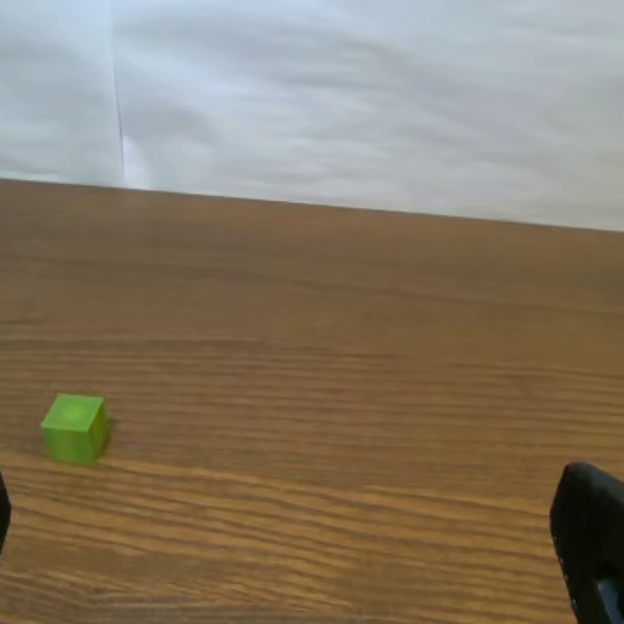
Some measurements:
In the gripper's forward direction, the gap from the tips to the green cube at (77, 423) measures 170 mm.
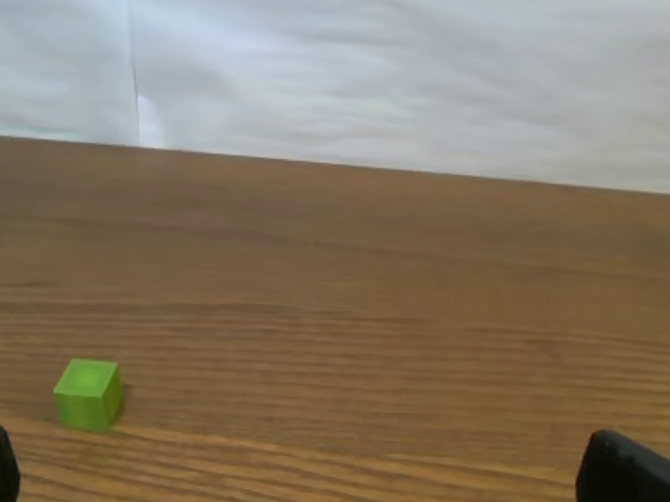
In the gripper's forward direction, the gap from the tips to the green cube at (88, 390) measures 170 mm.
